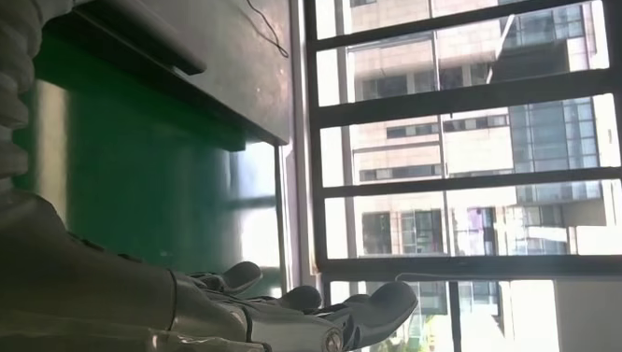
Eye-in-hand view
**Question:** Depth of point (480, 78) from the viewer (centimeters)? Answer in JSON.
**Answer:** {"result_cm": 234}

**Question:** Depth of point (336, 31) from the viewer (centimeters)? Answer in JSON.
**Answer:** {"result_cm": 278}

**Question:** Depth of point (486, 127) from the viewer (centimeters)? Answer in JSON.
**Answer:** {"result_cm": 229}

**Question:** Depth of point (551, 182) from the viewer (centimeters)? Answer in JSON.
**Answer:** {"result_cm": 210}

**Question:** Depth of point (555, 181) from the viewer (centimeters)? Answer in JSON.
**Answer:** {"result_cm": 209}

